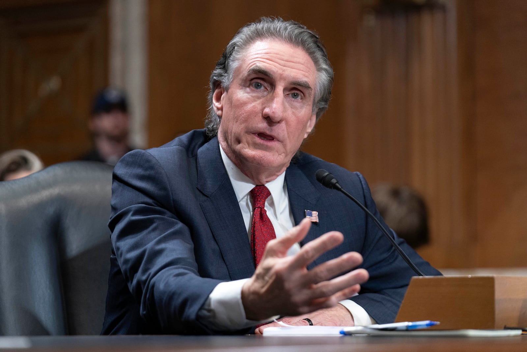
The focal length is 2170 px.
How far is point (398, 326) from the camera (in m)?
2.806
